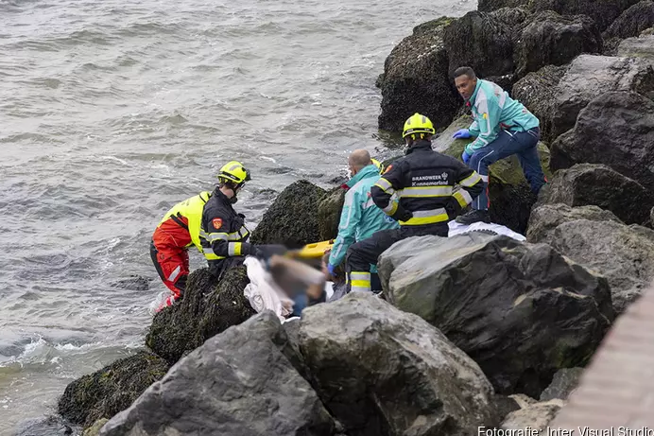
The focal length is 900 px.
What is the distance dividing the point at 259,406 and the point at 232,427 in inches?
8.2

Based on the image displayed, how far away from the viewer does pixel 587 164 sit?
9588 millimetres

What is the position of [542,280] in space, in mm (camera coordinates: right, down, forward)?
(1538, 444, 6463)

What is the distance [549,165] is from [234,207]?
598 centimetres

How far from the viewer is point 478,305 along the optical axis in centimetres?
644

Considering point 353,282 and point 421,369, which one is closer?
point 421,369

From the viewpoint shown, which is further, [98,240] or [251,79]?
[251,79]

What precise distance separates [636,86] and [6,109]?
1485cm

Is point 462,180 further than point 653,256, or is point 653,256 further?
point 462,180

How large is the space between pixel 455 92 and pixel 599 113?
23.2 feet

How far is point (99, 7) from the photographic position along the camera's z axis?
29381 mm

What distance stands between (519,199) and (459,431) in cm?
588

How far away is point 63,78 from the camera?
906 inches

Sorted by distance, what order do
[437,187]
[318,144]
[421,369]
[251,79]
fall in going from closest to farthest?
1. [421,369]
2. [437,187]
3. [318,144]
4. [251,79]

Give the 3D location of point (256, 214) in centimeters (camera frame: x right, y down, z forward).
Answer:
(-116, -6, 1496)

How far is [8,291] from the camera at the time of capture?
13094mm

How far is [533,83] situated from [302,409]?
915cm

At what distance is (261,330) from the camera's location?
5.92 meters

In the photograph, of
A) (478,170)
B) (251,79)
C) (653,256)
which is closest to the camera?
(653,256)

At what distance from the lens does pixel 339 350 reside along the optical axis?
5.67 meters

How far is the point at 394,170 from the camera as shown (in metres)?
8.62

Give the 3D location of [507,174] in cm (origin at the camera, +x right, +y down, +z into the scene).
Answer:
(220, -53, 1104)

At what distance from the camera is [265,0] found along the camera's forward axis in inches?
1196
